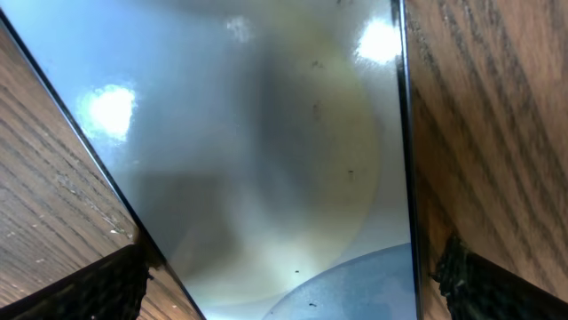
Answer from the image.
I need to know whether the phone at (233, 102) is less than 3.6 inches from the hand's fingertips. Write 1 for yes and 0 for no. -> 1
